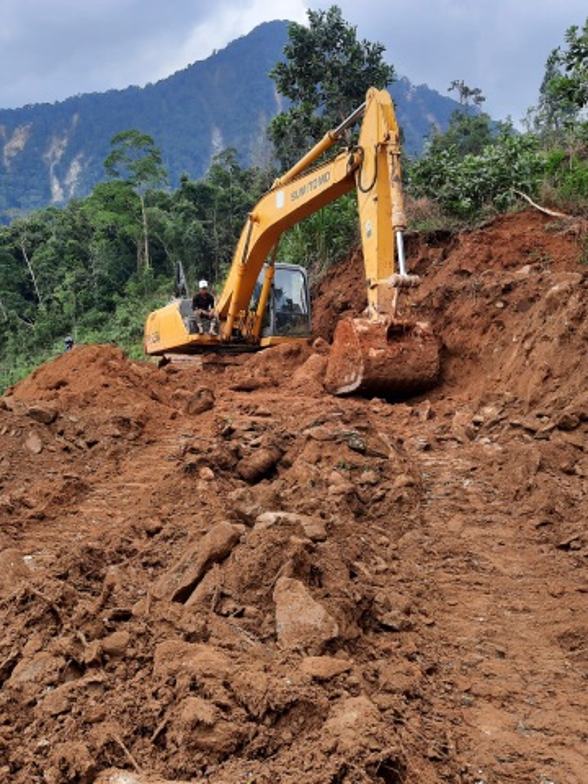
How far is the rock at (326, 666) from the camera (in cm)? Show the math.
Opposite edges: (299, 666), (352, 666)
Physical size ~ 19.7 cm
Size in pixels = 352 - 299 = 53 px
Focal length ~ 650 px
Distance = focal length * physical size / size in pixels = 650 * 19.7 / 53 = 241.6 cm
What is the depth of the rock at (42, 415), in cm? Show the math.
Opposite edges: (26, 411), (57, 417)
Physical size ~ 32.6 cm
Size in pixels = sqrt((57 - 26)**2 + (417 - 411)**2) = 32 px
Distance = focal length * physical size / size in pixels = 650 * 32.6 / 32 = 662.2 cm
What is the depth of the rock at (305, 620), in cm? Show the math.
Opposite edges: (299, 579), (299, 651)
Physical size ~ 30.2 cm
Size in pixels = 651 - 579 = 72 px
Distance = focal length * physical size / size in pixels = 650 * 30.2 / 72 = 272.6 cm
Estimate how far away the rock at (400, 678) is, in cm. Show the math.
Opposite edges: (377, 678), (423, 678)
Physical size ~ 18.2 cm
Size in pixels = 423 - 377 = 46 px
Distance = focal length * physical size / size in pixels = 650 * 18.2 / 46 = 257.2 cm
